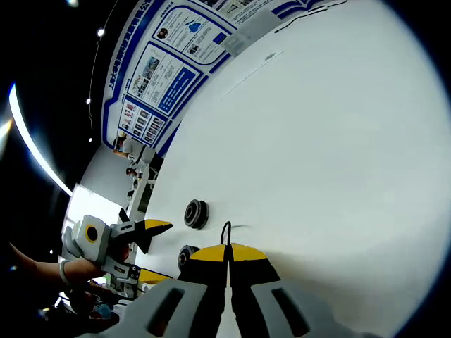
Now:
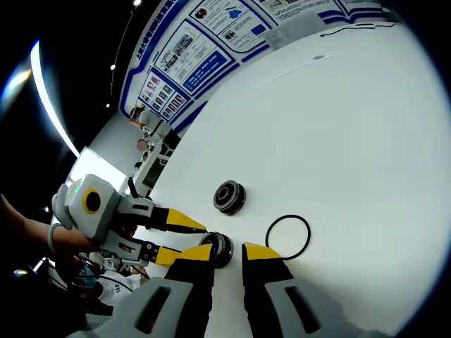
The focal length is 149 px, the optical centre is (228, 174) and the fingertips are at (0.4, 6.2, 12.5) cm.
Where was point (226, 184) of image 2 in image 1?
[191, 204]
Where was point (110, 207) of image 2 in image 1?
[105, 236]
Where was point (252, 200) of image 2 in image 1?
[215, 212]
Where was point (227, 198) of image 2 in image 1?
[192, 215]
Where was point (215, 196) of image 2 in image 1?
[185, 214]
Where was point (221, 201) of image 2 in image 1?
[188, 218]
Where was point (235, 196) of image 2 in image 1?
[197, 212]
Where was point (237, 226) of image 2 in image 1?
[206, 238]
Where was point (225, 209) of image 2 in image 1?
[192, 225]
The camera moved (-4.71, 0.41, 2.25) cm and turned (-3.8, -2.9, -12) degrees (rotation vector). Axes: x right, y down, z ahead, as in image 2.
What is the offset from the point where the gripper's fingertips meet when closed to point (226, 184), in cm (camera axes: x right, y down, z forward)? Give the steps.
Same point in image 1: (191, 204)
Lens distortion: small
With the camera's turn undone = (191, 204) rotated by (3.8, 2.9, 12) degrees = (195, 186)
Parallax in x = 195 − 226 = -31 px
Pixels from centre = 195 − 228 = -33 px
Depth = (focal length × move right − pixels from centre × move ahead) / parallax = (149 × (-4.71) − (-33) × 2.25) / (-31) = (-701.79 − (-74.25)) / (-31) = -627.54 / (-31) = 20.2 cm
Right of the camera = (x − centre x) × depth / focal length = (226 − 228) × 20.2 / 149 = -0.3 cm
Down from the camera = (y − centre y) × depth / focal length = (184 − 174) × 20.2 / 149 = 1.4 cm
Offset = (right, down, depth) − fingertips = (-0.3, 1.4, 20.2) − (0.4, 6.2, 12.5) = (-0.7, -4.8, 7.7) cm
Between the fingers? no
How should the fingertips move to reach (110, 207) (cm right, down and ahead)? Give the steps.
Same point in image 1: (105, 236)
Lens distortion: too large to triangulate
Estimated depth ≈ 14.1 cm
Right of the camera ≈ -14.7 cm
Down from the camera ≈ 4.1 cm
Offset = (right, down, depth) − fingertips = (-14.7, 4.1, 14.1) − (0.4, 6.2, 12.5) = (-15.1, -2.1, 1.6) cm
Between the fingers? no
